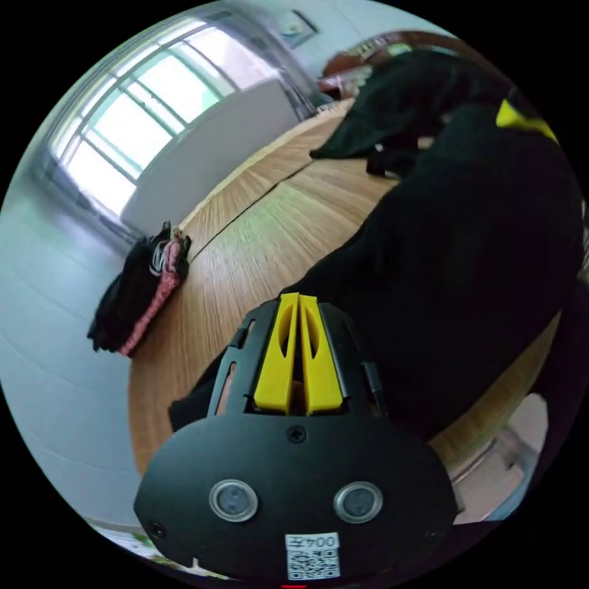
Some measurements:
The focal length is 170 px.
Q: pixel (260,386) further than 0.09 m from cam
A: no
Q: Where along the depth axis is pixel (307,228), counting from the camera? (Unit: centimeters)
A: 31.9 cm
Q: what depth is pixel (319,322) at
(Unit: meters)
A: 0.098 m
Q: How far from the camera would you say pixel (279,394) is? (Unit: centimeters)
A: 6.3 cm
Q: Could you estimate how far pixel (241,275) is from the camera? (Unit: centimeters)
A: 35.6 cm
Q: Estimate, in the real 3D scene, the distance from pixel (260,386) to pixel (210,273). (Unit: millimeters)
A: 441 mm
